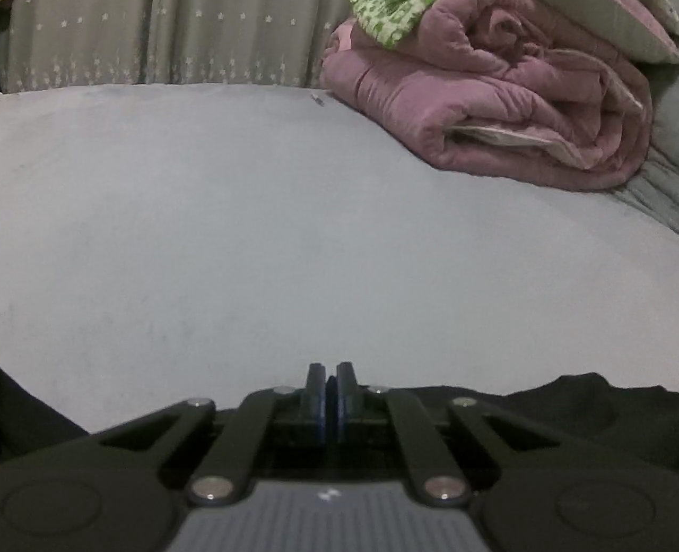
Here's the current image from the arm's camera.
Where in the image do you see the rolled mauve quilted duvet, and how far from the camera (in meters)?
=> (501, 106), 0.47m
Find the difference in distance from the camera, pixel (434, 55) versus pixel (345, 313). Use meters. Round it.
=> It's 0.28m deeper.
Depth estimate for the grey velvety bed at (278, 222), please. Use meters. Round it.
=> Roughly 0.27m from the viewpoint.
